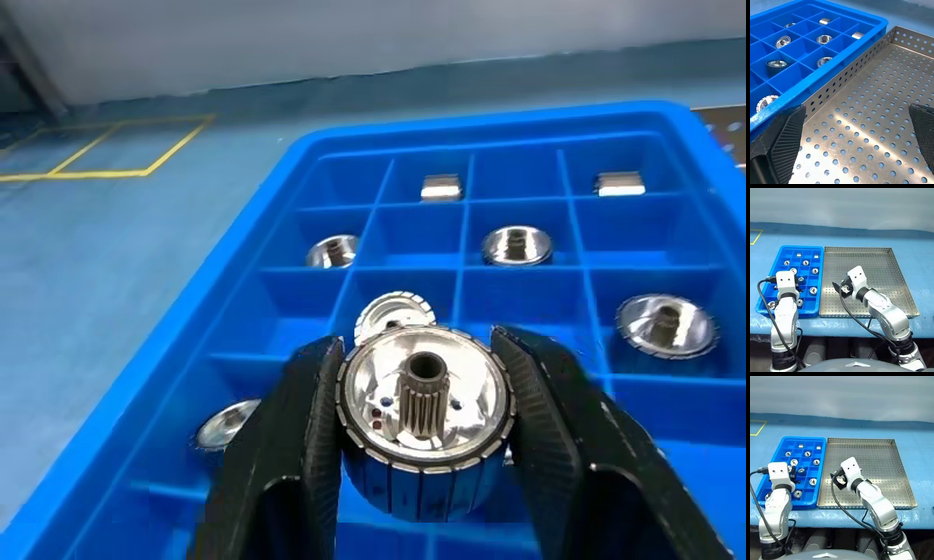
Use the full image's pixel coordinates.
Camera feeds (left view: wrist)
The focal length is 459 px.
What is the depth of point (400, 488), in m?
0.079
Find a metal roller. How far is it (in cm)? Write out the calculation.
Pixel: (421, 426)
Edges: (425, 325), (425, 521)
Apparent size = 521 − 325 = 196 px
Physical size ≈ 3.7 cm
Distance from the camera = focal length × physical size / apparent size = 459 × 3.7 / 196 = 8.7 cm
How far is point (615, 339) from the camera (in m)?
0.184
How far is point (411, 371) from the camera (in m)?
0.081
